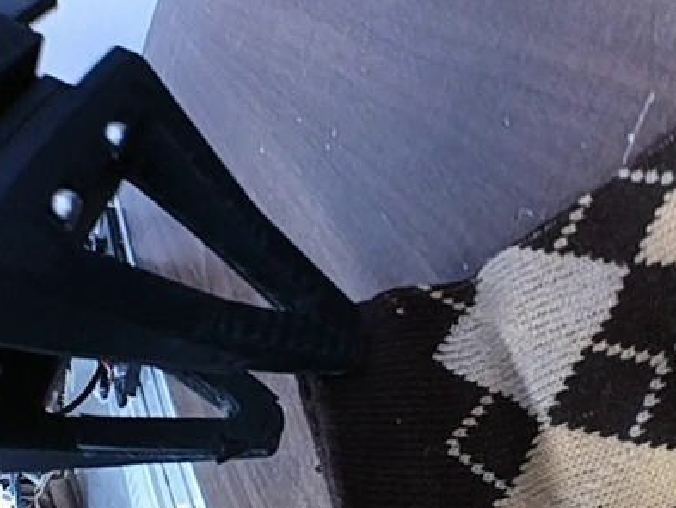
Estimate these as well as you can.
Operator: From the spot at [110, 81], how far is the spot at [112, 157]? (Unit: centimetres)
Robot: Around 1.5 cm.
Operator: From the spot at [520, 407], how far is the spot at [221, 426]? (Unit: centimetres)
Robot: Around 7.4 cm.
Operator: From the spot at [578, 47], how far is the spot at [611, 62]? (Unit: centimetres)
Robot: Around 1.0 cm.
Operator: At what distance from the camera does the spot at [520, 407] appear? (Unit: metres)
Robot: Roughly 0.110 m.
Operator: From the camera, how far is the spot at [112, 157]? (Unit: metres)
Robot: The depth is 0.107 m.
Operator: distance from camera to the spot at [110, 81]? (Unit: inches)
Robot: About 4.0 in from the camera.
